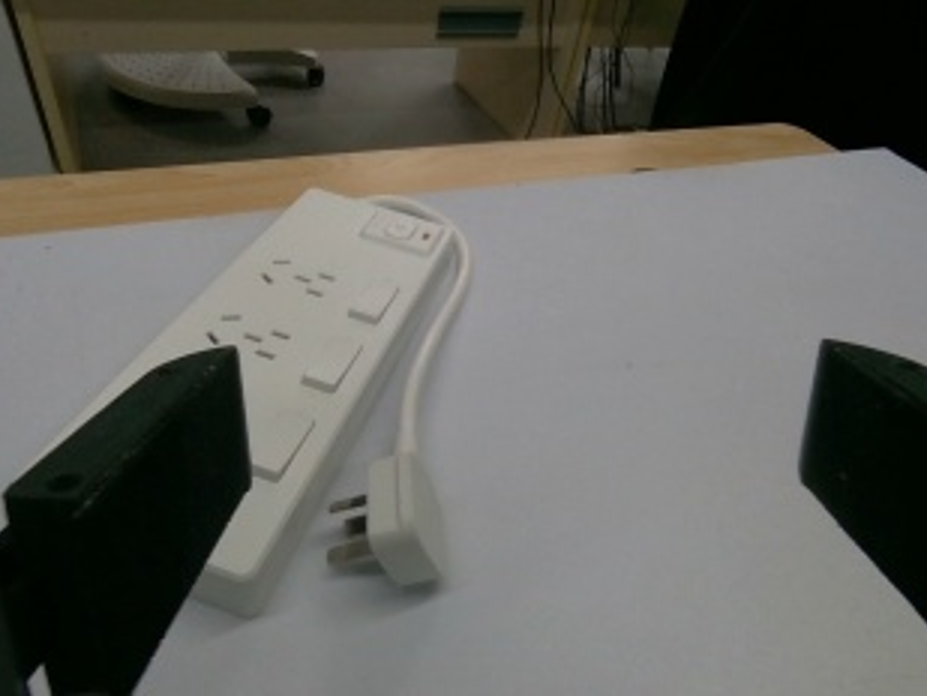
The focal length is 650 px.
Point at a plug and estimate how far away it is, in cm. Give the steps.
Position in the image: (397, 532)
Opposite edges: (387, 457), (387, 571)
Size in pixels = 571 - 457 = 114 px
True size: about 3.7 cm
Depth = focal length * true size / size in pixels = 650 * 3.7 / 114 = 21.1 cm
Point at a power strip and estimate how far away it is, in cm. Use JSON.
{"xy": [313, 304], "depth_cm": 28.9}
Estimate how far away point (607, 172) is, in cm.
52.6
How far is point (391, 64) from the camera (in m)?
2.208
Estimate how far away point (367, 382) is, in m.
0.263
